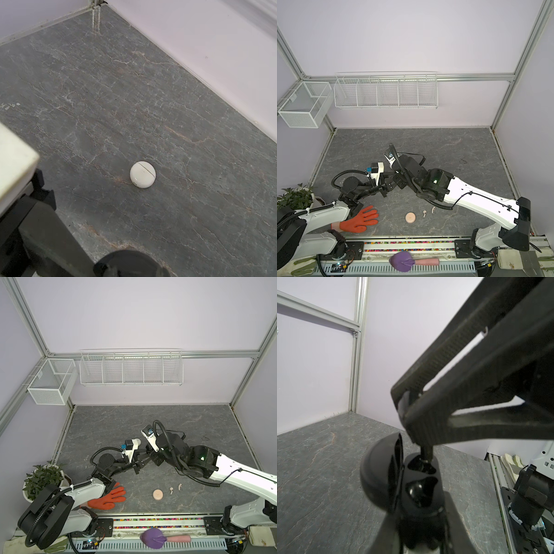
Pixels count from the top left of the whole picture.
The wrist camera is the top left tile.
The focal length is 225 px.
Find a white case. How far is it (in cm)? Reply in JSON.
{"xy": [143, 175], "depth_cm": 42.5}
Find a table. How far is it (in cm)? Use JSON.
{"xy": [261, 204], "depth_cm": 47.0}
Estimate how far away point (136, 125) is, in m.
0.502
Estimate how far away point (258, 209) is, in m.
0.462
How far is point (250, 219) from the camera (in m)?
0.449
